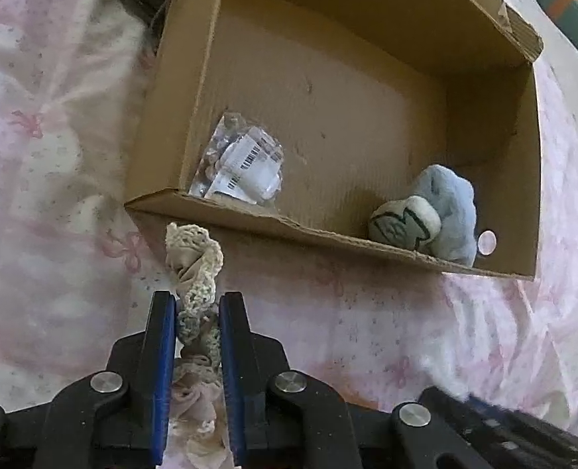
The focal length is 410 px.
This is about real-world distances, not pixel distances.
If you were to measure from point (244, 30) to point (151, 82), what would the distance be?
8.2cm

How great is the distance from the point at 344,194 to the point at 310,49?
4.27 inches

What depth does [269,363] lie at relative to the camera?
0.09 metres

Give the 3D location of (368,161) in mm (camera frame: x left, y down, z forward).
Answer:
(-62, -53, 302)

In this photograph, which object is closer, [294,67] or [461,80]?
[294,67]

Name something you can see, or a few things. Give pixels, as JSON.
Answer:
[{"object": "cardboard box", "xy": [193, 24]}]

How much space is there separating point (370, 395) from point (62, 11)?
1.069ft

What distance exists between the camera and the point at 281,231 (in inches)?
7.13

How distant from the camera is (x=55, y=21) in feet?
0.66

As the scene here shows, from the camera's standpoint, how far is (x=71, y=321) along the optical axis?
16.6cm

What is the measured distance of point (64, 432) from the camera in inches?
2.29

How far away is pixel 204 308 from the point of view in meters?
0.11

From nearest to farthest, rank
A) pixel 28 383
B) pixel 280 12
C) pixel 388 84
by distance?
pixel 28 383 → pixel 280 12 → pixel 388 84

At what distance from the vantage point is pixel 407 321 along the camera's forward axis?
282mm

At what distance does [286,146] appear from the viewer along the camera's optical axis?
0.860 ft

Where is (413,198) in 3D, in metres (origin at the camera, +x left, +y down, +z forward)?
(-0.083, -0.022, 0.259)

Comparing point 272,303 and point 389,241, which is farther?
point 389,241
